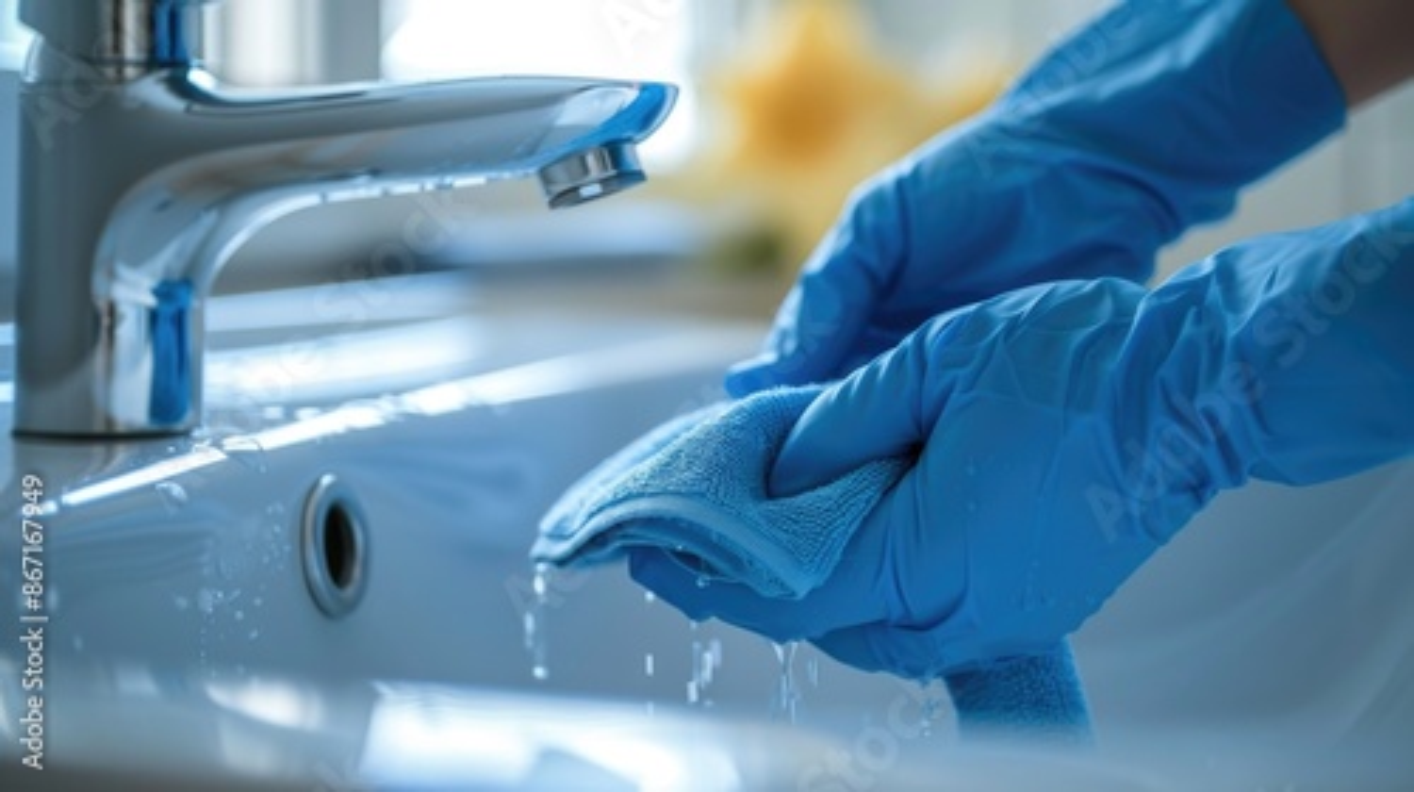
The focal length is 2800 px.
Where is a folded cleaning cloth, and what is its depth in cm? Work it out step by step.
Location: (776, 536)
Edge pixels: (612, 456), (1087, 711)
Apparent size = sqrt((1087 - 612)**2 + (711 - 456)**2) = 539 px
Physical size ~ 15.0 cm
Depth = focal length * physical size / apparent size = 2800 * 15.0 / 539 = 77.9 cm
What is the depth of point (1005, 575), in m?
0.785
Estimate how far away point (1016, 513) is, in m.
0.782
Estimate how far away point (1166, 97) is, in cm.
102.4
